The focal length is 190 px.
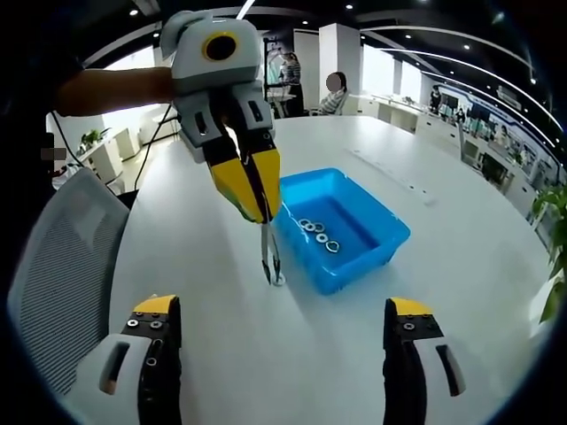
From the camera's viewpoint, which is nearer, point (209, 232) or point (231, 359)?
point (231, 359)

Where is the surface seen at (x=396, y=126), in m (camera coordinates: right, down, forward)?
(1.891, -1.533, 2.495)

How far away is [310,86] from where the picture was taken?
11.525 feet

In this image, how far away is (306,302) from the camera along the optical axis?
0.181m

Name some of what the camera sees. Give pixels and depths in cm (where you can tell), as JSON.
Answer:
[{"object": "blue container", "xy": [372, 250]}, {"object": "washer", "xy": [279, 281], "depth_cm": 20.1}]

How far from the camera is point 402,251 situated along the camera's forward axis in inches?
8.78

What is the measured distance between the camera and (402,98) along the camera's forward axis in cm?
360.3

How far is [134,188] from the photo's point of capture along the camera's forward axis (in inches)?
73.44

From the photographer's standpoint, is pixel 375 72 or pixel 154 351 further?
pixel 375 72

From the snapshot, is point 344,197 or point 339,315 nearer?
point 339,315

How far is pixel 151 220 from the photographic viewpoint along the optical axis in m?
0.283

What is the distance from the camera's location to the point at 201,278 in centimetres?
20.1

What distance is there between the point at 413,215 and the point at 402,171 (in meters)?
0.185

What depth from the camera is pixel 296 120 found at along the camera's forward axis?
77.7 centimetres

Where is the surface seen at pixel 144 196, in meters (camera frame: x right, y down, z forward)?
(-0.327, -0.048, 0.348)

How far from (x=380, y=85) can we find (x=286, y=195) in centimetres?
527.9

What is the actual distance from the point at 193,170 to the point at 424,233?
51.3 centimetres

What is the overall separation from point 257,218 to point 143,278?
0.206 m
